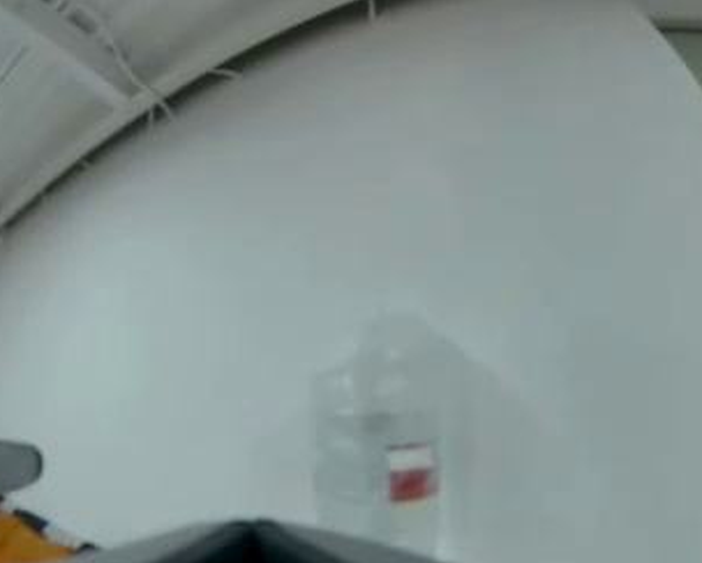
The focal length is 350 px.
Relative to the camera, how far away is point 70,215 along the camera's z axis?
1686mm

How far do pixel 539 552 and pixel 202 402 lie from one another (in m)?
0.986

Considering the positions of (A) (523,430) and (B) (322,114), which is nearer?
(A) (523,430)

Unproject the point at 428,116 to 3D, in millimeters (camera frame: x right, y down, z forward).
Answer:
(248, -501, 1084)

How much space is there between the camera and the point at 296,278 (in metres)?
1.022

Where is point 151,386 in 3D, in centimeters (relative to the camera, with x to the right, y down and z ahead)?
(-69.8, 36.1, 104.9)

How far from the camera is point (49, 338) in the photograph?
1.384 m

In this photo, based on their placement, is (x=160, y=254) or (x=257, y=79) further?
(x=257, y=79)

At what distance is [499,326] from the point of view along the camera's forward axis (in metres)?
0.818

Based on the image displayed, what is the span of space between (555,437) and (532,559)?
0.879ft

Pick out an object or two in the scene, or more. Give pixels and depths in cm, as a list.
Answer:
- bottle [384,441]: 56.3 cm

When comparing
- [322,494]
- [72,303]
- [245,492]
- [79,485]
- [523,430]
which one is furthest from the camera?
[72,303]

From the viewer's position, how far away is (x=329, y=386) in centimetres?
64.8

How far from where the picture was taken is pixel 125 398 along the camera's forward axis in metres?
1.071

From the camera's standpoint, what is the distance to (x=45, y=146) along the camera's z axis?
1763 millimetres

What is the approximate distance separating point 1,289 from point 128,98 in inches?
74.93

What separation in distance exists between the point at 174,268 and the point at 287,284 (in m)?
0.512

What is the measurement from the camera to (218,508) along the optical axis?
2.695ft
